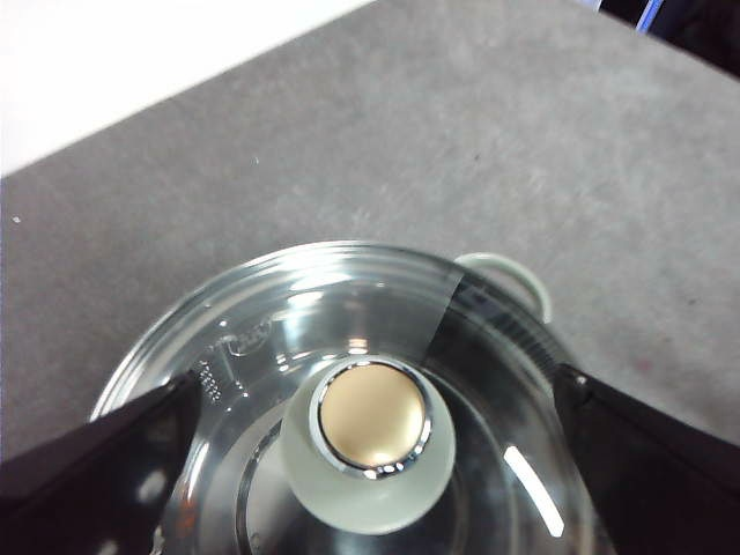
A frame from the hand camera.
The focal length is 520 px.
Shift needed to aim at the knob, excluding any forward motion? Roughly is fine.
3 millimeters left / 53 millimeters down
Along the approach vector, what's the offset from the TCP to the knob? Roughly is fine.
44 millimeters
